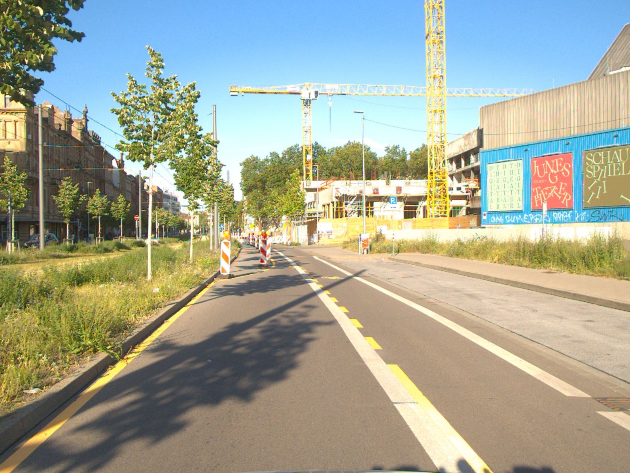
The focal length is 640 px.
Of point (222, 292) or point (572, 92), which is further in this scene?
point (572, 92)

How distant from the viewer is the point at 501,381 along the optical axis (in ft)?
22.6

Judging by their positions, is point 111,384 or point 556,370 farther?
point 556,370

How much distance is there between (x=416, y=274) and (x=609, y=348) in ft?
48.6

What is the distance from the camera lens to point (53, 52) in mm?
7304

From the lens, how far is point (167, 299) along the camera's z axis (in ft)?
43.9

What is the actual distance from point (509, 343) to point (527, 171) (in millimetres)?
49418

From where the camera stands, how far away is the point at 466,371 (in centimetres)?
734

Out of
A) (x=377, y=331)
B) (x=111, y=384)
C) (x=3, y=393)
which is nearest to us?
(x=3, y=393)

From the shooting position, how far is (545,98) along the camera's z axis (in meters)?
78.7

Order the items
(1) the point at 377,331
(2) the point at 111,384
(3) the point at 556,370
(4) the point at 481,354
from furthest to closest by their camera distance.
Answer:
(1) the point at 377,331
(4) the point at 481,354
(3) the point at 556,370
(2) the point at 111,384

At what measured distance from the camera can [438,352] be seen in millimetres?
8451

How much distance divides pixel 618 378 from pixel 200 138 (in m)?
22.9

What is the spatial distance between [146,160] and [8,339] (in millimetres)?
10281

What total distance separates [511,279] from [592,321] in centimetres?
729

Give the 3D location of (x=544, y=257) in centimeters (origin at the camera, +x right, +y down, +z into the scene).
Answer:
(806, 72, 2248)

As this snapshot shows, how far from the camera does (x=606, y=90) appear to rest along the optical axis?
71259mm

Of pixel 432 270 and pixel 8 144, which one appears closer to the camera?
pixel 432 270

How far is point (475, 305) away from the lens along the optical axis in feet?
45.0

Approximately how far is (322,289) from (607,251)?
28.5 ft

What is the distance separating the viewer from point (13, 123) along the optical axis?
79.5m

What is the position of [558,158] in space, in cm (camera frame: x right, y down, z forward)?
(2010, -612, 5282)

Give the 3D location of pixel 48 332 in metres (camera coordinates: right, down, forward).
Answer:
(-3.22, 1.10, 7.70)
